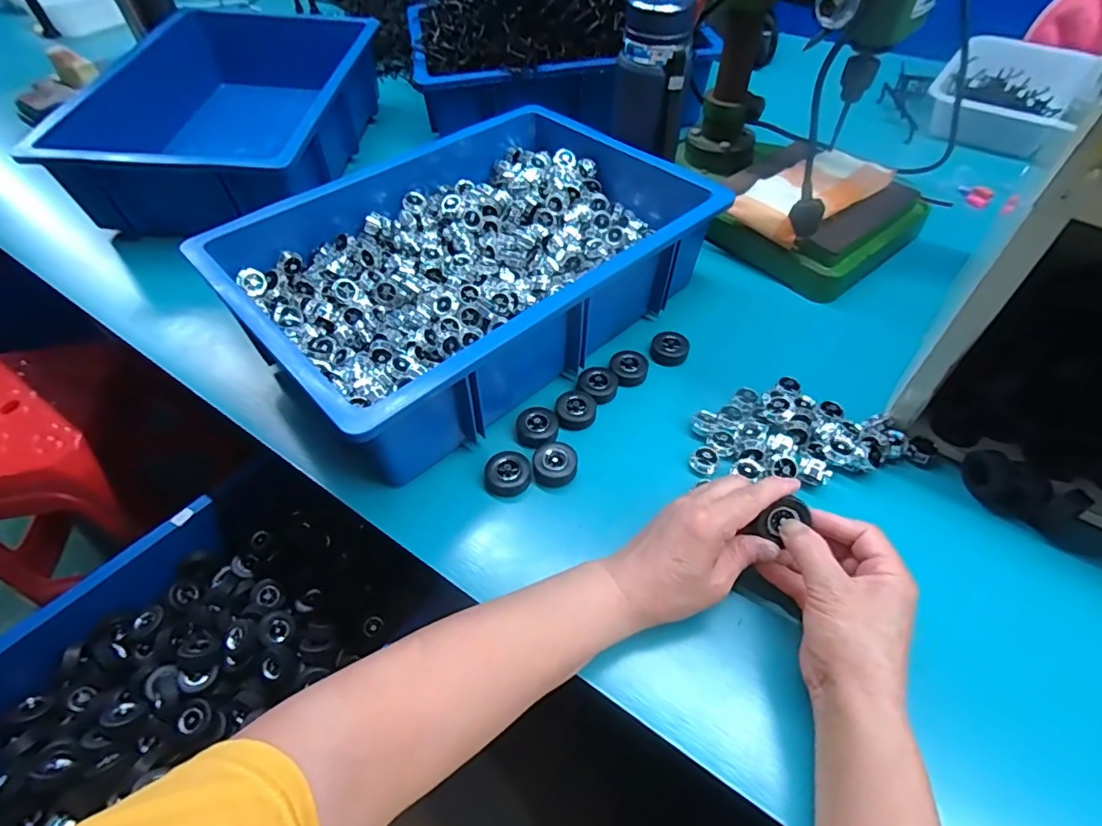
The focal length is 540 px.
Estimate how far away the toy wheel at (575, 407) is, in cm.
48.7
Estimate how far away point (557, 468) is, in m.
0.442
